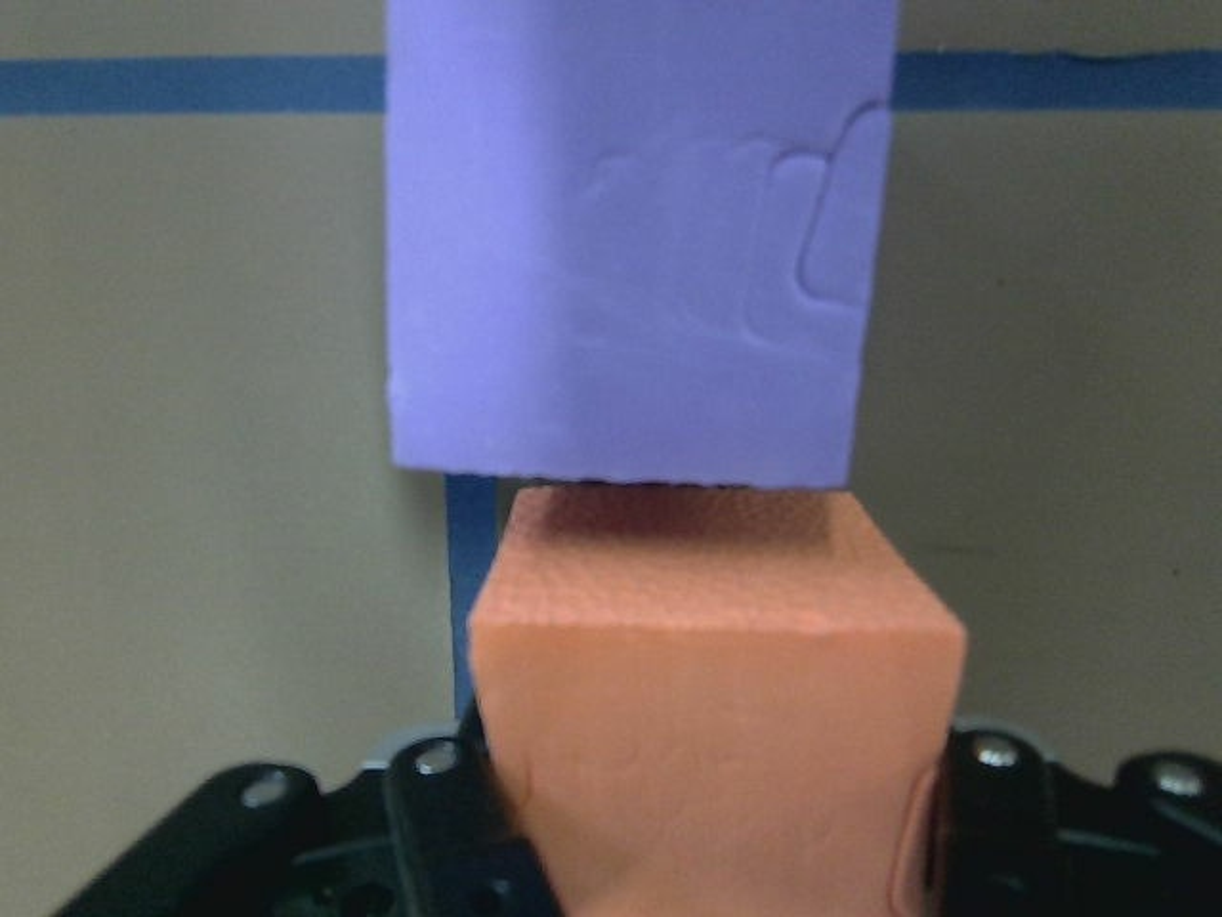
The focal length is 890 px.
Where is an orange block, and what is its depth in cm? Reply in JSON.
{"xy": [718, 669], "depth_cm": 10.2}
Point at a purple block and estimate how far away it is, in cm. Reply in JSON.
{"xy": [634, 186], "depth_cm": 10.0}
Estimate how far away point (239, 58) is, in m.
0.16
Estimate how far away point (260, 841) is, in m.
0.09
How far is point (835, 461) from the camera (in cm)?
10.5
